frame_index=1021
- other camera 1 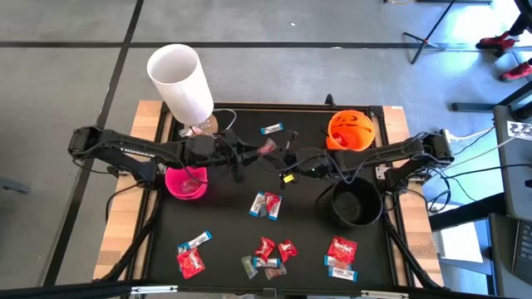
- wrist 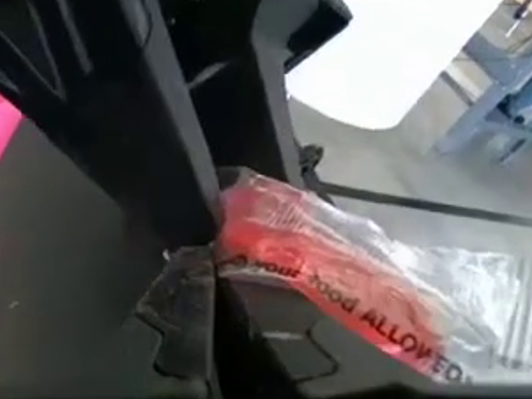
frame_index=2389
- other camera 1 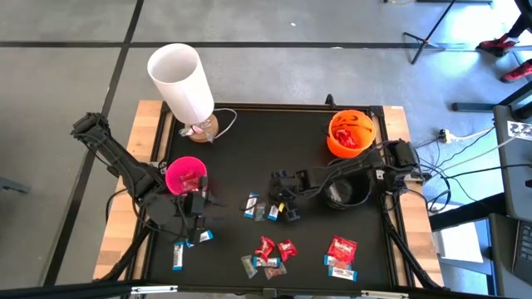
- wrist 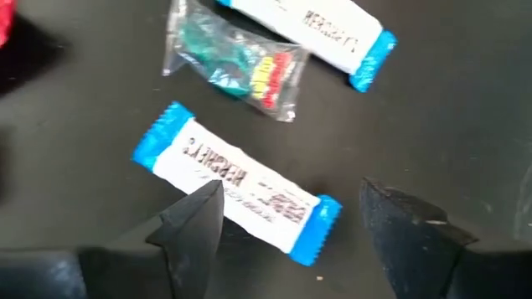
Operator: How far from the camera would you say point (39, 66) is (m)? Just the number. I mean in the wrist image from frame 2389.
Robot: 0.13
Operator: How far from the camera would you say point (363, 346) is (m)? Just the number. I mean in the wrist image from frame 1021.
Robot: 0.07
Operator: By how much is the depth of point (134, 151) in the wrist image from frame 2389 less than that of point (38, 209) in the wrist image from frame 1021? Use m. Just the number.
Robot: 0.28
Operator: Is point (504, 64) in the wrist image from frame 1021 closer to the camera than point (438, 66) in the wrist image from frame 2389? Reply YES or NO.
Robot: NO.
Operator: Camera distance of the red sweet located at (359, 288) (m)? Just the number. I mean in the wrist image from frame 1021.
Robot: 0.11
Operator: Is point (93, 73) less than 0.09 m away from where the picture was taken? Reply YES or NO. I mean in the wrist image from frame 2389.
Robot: NO.
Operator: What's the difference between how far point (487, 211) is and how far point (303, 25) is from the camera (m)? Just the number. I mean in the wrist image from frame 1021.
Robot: 2.85
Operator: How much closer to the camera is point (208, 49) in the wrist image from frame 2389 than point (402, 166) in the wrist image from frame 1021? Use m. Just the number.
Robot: 2.74
